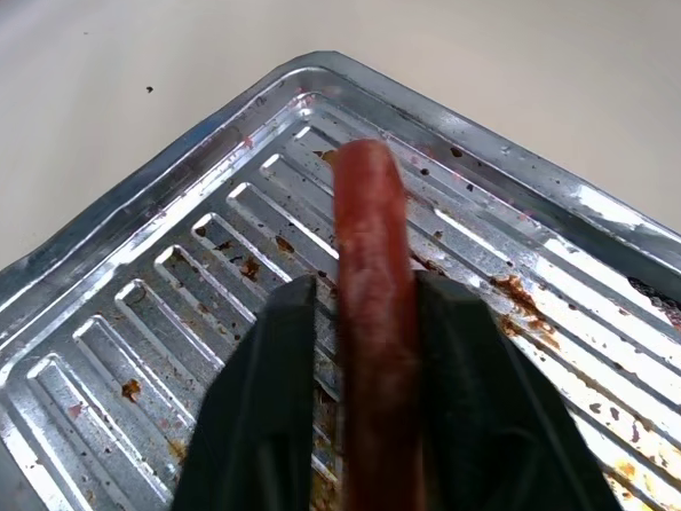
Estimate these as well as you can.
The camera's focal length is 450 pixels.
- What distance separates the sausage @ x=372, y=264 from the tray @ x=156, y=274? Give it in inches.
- It's about 2.3 inches.
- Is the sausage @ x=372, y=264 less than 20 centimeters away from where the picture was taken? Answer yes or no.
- Yes
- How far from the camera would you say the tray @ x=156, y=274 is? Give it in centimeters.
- About 11.7 centimeters from the camera.
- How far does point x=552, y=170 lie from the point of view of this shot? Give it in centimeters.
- Its depth is about 11.0 centimeters.
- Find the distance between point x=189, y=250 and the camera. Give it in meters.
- Depth: 0.119 meters.
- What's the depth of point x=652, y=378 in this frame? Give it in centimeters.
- Point x=652, y=378 sits about 9.4 centimeters away.
